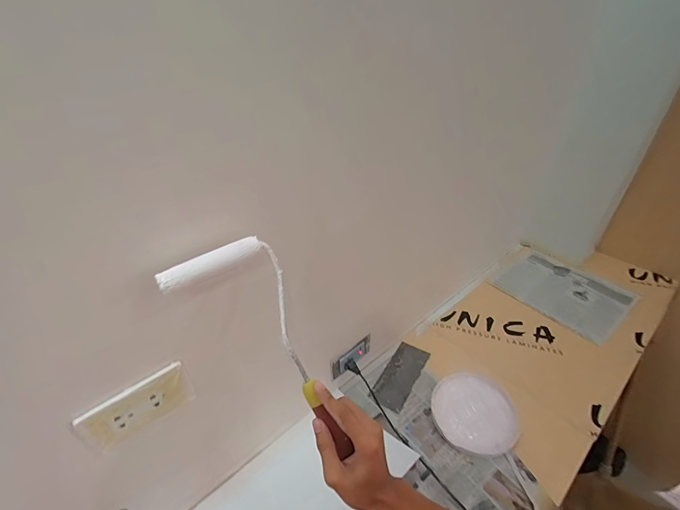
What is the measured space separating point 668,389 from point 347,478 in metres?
1.629

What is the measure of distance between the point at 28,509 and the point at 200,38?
0.877m

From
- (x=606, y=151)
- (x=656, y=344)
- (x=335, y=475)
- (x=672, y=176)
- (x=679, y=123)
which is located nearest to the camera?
(x=335, y=475)

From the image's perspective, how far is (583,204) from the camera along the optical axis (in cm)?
113.7

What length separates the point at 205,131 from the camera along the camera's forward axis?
2.598 ft

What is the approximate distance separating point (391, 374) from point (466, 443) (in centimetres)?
20.3

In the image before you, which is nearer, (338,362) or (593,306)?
(338,362)

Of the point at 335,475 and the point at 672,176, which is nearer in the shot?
the point at 335,475

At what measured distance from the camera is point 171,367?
1.427 feet

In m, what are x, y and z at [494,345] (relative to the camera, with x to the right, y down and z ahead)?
(0.392, 0.230, 0.873)

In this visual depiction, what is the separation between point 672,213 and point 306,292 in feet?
2.980

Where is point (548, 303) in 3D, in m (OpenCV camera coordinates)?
(0.608, 0.141, 1.003)

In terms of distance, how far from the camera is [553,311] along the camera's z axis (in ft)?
3.279

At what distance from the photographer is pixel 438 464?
654 millimetres

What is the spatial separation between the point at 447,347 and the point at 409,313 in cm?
13.1

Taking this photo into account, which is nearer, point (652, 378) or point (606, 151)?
point (606, 151)

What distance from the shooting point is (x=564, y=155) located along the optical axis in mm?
1049

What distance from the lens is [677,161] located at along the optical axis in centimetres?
65.6

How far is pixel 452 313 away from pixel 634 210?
56.7 cm

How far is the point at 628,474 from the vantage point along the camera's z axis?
138.9cm

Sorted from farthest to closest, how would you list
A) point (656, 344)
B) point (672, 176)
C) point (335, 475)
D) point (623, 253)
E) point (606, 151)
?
point (656, 344) > point (623, 253) > point (606, 151) > point (672, 176) > point (335, 475)

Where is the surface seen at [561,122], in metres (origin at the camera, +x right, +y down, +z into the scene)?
(0.633, -0.380, 0.985)

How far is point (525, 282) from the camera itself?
1044 mm
